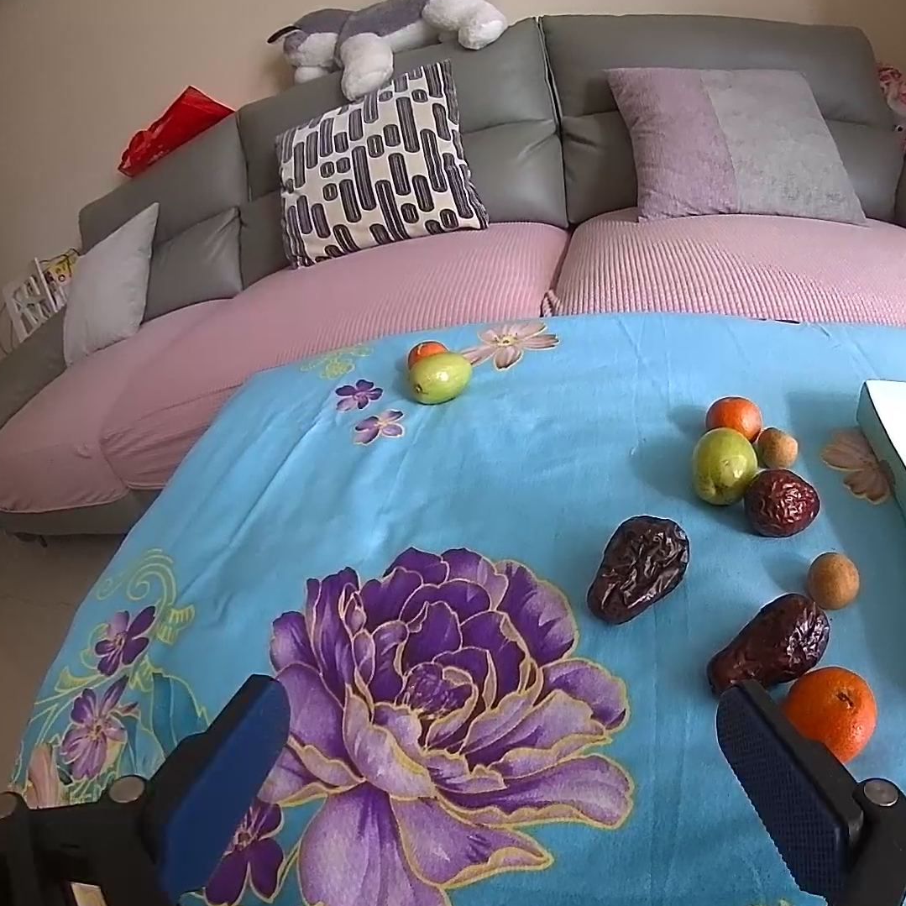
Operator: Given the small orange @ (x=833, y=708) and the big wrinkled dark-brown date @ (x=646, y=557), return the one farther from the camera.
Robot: The big wrinkled dark-brown date
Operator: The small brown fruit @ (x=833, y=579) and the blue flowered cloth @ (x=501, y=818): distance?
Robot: 6.8 inches
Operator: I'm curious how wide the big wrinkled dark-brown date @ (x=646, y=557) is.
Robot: 1.4 inches
